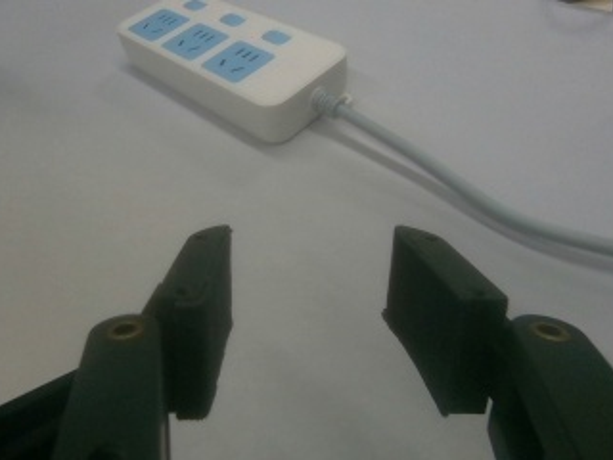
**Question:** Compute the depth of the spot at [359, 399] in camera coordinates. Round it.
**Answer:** Somewhere near 0.16 metres.

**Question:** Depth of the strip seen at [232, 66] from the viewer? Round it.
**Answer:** 0.25 metres from the camera.

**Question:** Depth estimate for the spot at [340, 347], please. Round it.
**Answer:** Estimated at 0.17 metres.

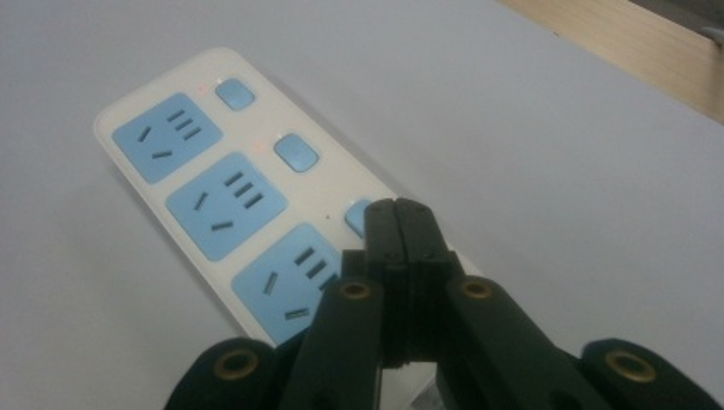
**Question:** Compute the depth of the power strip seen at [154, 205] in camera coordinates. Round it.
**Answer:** Somewhere near 0.14 metres.

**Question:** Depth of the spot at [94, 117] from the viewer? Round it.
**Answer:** 0.19 metres from the camera.

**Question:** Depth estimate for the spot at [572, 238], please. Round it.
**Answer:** Estimated at 0.17 metres.

